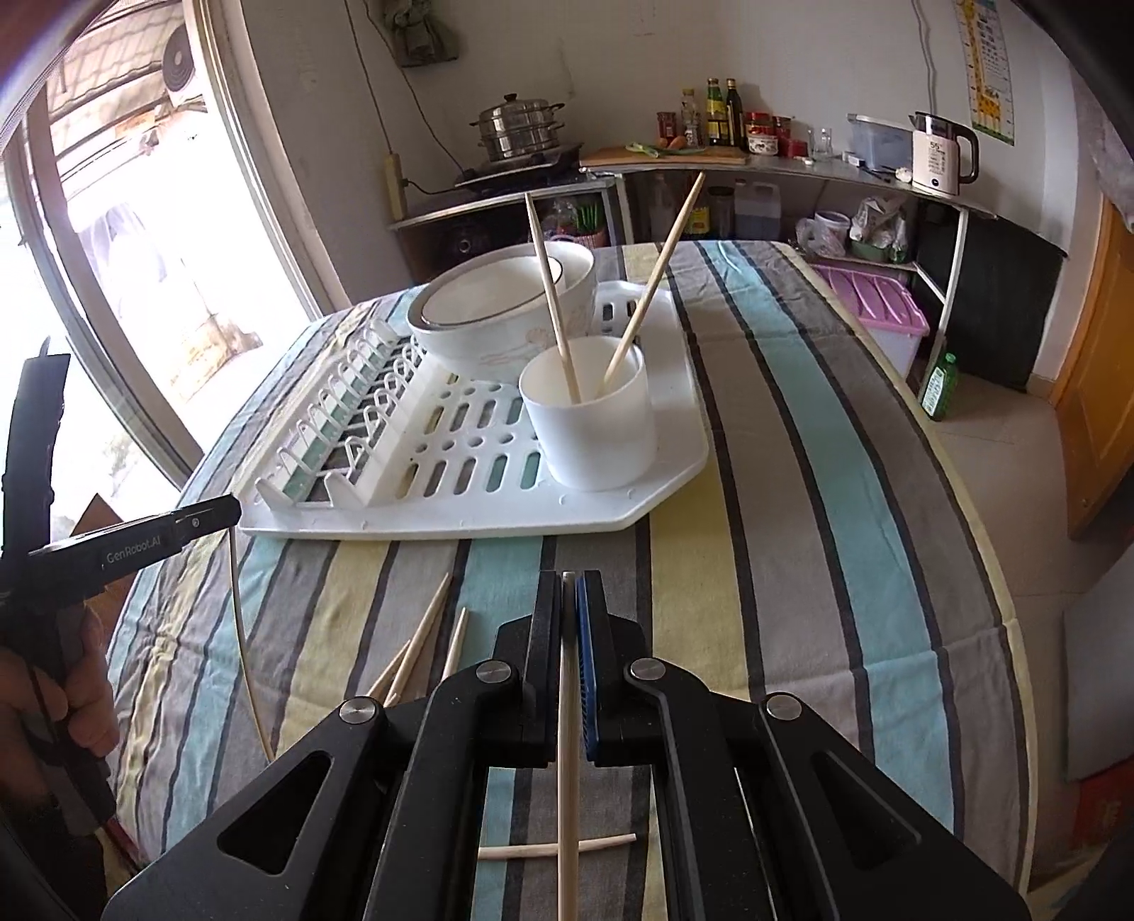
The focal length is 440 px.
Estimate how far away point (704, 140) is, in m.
1.07
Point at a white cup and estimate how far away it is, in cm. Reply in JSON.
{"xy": [600, 443], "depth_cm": 21.7}
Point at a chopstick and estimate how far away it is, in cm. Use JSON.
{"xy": [682, 215], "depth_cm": 20.1}
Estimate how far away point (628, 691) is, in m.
0.07
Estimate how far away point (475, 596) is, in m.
0.23
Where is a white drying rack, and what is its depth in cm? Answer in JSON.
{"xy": [395, 445], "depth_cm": 31.7}
